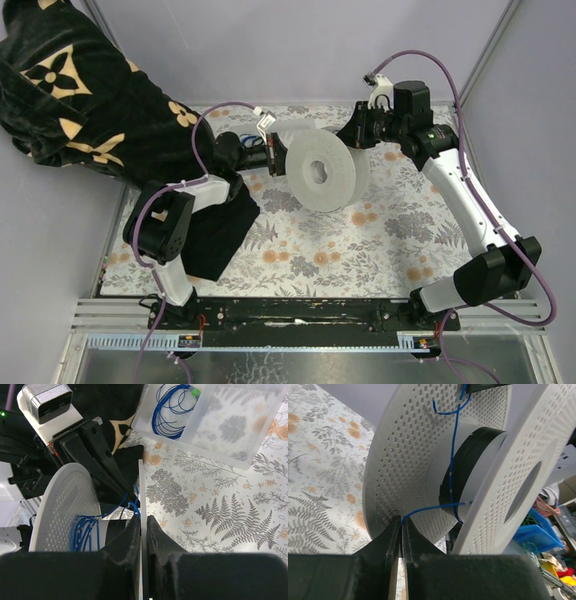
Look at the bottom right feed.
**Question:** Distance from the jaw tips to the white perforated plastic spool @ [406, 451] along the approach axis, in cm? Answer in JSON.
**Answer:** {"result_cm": 2.3}

